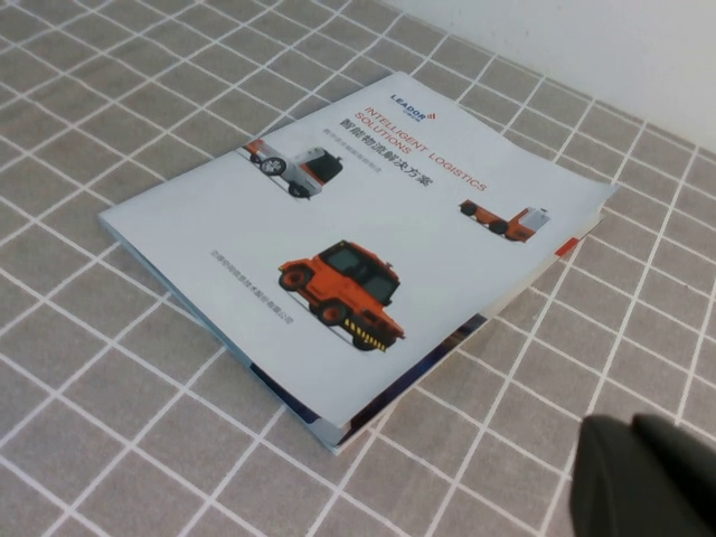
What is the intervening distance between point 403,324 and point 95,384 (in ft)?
0.565

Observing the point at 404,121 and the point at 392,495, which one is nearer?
the point at 392,495

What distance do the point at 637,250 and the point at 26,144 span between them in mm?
433

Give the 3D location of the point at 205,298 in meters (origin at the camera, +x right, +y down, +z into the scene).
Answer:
(-0.088, 0.009, 0.394)

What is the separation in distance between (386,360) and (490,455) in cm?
7.6

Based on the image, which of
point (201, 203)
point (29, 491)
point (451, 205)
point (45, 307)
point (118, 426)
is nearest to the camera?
point (29, 491)

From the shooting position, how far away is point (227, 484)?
33.2 centimetres

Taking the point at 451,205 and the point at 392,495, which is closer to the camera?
the point at 392,495

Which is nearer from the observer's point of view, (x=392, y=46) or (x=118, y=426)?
(x=118, y=426)

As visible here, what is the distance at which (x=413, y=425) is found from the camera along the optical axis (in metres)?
0.370

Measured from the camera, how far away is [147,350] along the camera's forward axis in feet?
1.223

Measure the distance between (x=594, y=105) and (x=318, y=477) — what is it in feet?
1.445

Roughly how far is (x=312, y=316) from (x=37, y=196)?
0.631 ft

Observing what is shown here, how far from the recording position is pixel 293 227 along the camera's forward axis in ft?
1.449

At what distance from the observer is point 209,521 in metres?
0.320

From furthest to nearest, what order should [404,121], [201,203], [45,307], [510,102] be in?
[510,102]
[404,121]
[201,203]
[45,307]

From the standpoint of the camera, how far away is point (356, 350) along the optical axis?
38.4cm

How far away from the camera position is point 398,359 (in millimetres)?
384

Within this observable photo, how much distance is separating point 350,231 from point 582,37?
0.997ft

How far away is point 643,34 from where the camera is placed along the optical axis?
0.564 m

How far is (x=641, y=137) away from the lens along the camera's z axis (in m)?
0.594

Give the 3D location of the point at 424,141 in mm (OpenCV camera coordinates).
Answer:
(53, -110, 526)

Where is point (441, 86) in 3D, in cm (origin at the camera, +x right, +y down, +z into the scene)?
(7.4, -17.0, 59.1)
